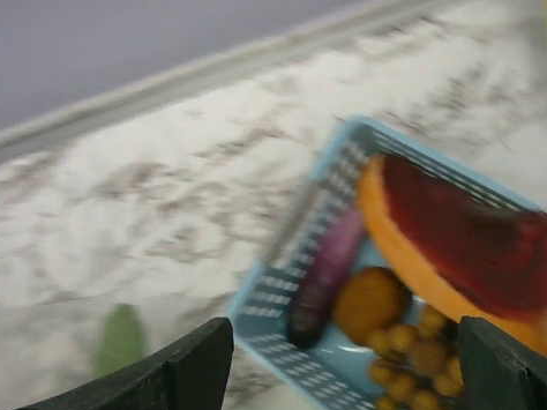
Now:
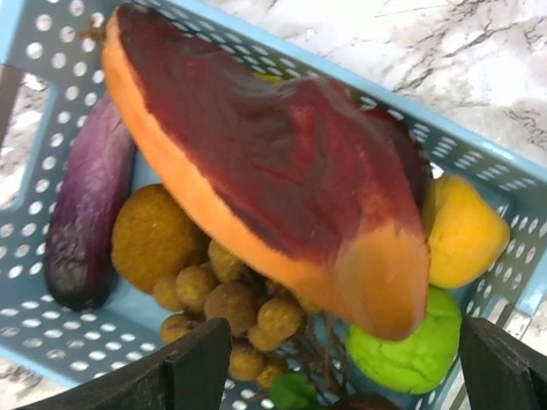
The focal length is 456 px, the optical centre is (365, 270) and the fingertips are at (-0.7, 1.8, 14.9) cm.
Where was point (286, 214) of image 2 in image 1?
[502, 289]
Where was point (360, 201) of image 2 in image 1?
out of view
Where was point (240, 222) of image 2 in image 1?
[458, 293]
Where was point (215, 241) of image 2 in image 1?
[430, 307]
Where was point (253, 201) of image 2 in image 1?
[471, 281]
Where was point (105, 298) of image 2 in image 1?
[318, 343]
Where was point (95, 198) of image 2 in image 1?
[331, 270]
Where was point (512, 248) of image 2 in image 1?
out of view
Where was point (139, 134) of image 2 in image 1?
[376, 231]
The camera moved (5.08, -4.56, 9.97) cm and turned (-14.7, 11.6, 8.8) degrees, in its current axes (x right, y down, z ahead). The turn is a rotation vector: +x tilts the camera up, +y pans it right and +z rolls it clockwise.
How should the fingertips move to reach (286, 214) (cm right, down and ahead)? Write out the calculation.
Same point in image 1: (502, 289)
Lens distortion: small
With the camera's turn undone = (502, 289) rotated by (14.7, -11.6, -8.8) degrees = (400, 158)
Shift in x = 400 - 286 = 114 px
Pixels from centre = 400 - 365 = 35 px
Depth = (focal length · move right - pixels from centre · move ahead) / shift = (456 · 5.08 - 35 · 9.97) / 114 = (2316.48 - 348.95) / 114 = 1967.53 / 114 = 17.3 cm
Right of the camera = (x - centre x) · depth / focal length = (286 - 365) · 17.3 / 456 = -3.0 cm
Down from the camera = (y - centre y) · depth / focal length = (214 - 270) · 17.3 / 456 = -2.1 cm
Offset = (right, down, depth) - fingertips = (-3.0, -2.1, 17.3) - (-0.7, 1.8, 14.9) = (-2.3, -3.9, 2.4) cm
Between the fingers? no
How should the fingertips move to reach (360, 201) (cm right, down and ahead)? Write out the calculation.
Same point in image 1: out of view, so can't triangulate
Depth by eye ≈ 14.0 cm
Right of the camera = (x - centre x) · depth / focal length = (360 - 365) · 14.0 / 456 = -0.2 cm
Down from the camera = (y - centre y) · depth / focal length = (201 - 270) · 14.0 / 456 = -2.1 cm
Offset = (right, down, depth) - fingertips = (-0.2, -2.1, 14.0) - (-0.7, 1.8, 14.9) = (0.5, -3.9, -0.9) cm
Between the fingers? no
